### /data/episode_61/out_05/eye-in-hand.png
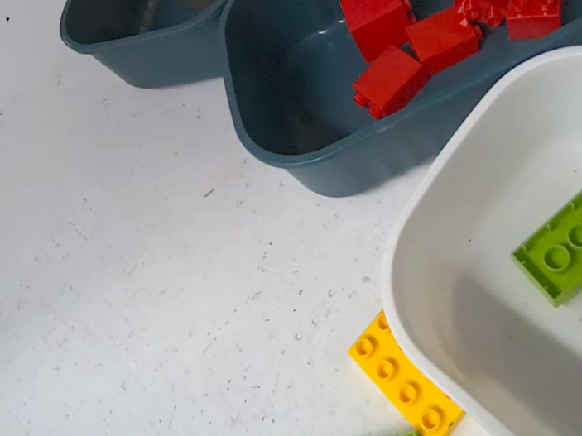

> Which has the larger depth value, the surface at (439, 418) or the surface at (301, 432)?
the surface at (301, 432)
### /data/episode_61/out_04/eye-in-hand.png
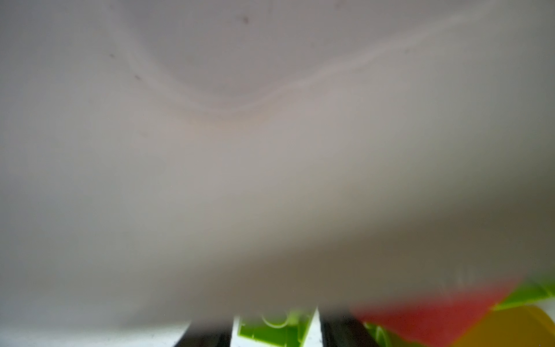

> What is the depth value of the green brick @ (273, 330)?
around 9.2 cm
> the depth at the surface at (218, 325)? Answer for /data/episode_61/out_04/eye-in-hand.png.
around 7.3 cm
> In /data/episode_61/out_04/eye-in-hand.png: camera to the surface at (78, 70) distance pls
around 7.4 cm
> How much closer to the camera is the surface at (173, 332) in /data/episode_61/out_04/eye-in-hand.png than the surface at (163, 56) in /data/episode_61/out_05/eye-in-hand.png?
29.8 cm
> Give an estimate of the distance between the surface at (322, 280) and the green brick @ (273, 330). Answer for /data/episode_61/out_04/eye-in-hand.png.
around 3.5 cm
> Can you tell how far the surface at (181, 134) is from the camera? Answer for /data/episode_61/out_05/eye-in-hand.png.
around 44.1 cm
